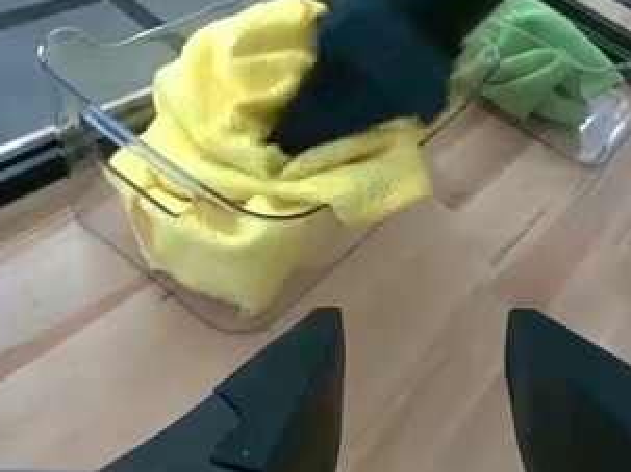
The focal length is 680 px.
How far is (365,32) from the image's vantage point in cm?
24.3

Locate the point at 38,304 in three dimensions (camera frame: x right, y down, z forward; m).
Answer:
(-0.144, 0.036, 0.367)

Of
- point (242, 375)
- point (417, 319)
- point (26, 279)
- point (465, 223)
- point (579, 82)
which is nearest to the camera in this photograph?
point (242, 375)

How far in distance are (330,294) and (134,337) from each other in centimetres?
11.6

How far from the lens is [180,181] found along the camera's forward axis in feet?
1.054

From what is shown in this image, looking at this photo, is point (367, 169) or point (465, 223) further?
point (465, 223)

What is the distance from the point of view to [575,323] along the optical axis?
43.6 cm

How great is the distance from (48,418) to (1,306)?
0.071 meters

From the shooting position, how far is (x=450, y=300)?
42.8cm

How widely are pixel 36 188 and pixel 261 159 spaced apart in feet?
0.561

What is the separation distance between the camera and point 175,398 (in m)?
0.346

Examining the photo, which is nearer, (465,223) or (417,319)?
(417,319)

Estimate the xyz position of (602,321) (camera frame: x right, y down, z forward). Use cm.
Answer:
(19.5, 5.8, 44.2)

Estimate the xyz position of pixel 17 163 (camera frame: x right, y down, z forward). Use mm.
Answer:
(-177, -44, 417)

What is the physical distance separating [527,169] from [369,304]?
21.5 centimetres

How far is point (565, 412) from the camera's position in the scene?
0.079 m

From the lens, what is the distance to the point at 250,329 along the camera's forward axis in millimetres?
382

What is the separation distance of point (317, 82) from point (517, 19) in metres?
0.328

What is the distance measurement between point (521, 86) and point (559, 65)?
36 mm

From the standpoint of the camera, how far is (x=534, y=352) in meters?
0.087

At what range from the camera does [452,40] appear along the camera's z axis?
0.297m

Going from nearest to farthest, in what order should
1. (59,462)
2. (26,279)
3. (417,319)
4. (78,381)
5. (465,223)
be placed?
(59,462) → (78,381) → (26,279) → (417,319) → (465,223)

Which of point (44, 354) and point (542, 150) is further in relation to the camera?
point (542, 150)
